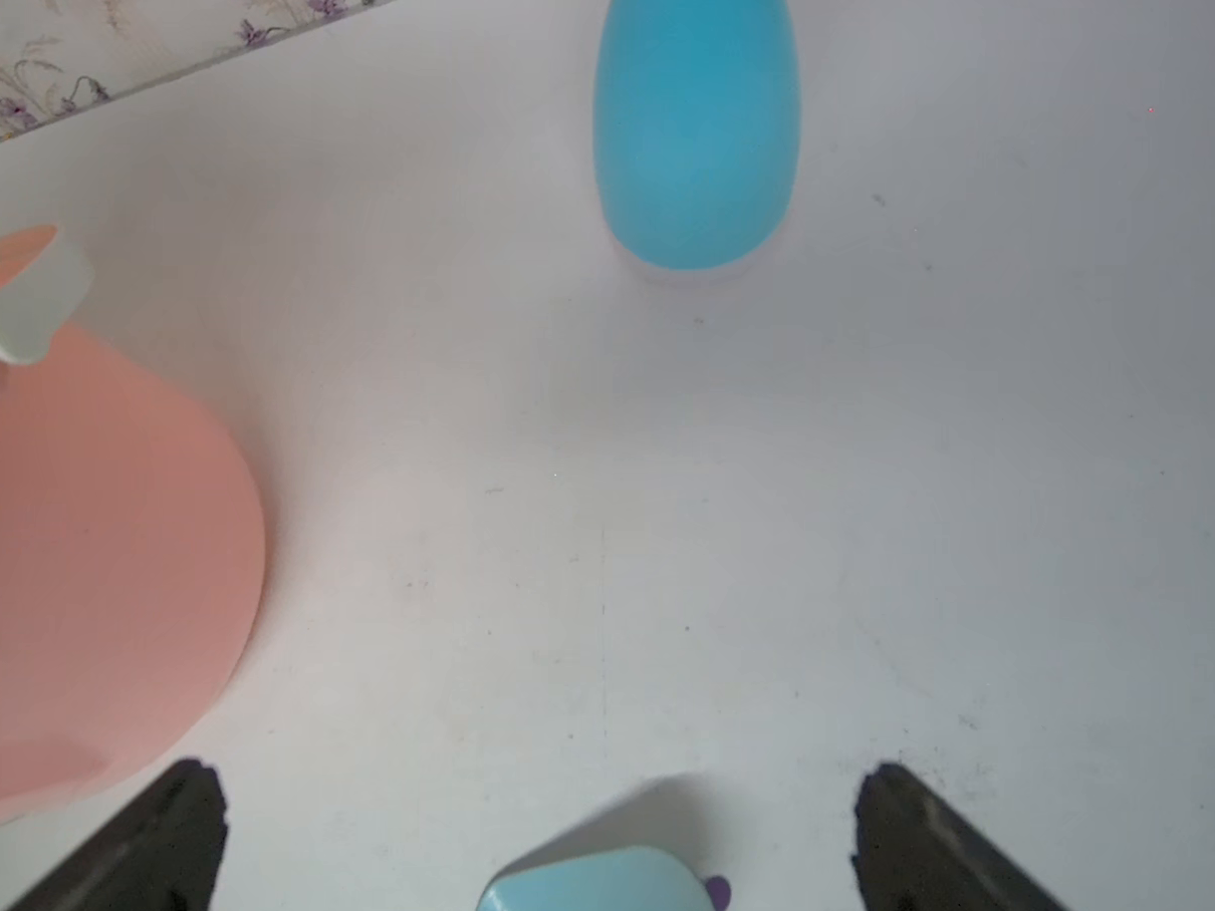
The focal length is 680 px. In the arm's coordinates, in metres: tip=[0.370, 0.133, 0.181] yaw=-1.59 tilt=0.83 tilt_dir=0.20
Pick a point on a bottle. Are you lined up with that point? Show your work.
Bottle: pixel (700, 47)
Spot straight below the gripper: (635, 721)
Offset right in the picture ≈ 0.037 m
Offset up in the picture ≈ 0.185 m
Picture right, in the arm's axes = (cos(yaw), sin(yaw)) = (cos(-1.59), sin(-1.59)) = (-0.019, -1.000)
Picture up, in the arm's axes = (-sin(yaw), cos(yaw)) = (1.000, -0.019)
Move = offset right * picture right + offset up * picture up = 0.037 * (-0.019, -1.000) + 0.185 * (1.000, -0.019) = (0.184, -0.041) m
Goal = tip + move = (0.370, 0.133) + (0.184, -0.041) = (0.554, 0.092) m
Distance to move = sqrt(0.184^2 + (-0.041)^2) = 0.189 m
Lined up (within 0.02 m)? 0.189 >= 0.02, so no
